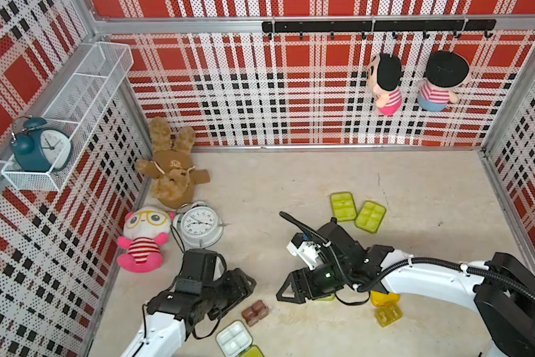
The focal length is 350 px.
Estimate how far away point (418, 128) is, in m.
1.243
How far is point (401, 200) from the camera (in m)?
1.100
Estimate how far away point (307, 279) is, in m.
0.727
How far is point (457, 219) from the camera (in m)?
1.053
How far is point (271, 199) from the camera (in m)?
1.098
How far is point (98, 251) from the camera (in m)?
0.954
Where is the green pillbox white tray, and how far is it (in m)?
(369, 218), 1.033 m
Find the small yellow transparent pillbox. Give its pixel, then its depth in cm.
(385, 316), 85.1 cm
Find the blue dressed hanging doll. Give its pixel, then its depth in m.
(445, 70), 0.939 m
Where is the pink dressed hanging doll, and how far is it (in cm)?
(385, 74), 99.0 cm
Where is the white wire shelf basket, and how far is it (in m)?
(73, 111), 0.789 m
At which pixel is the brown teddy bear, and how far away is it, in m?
(172, 169), 1.043 m
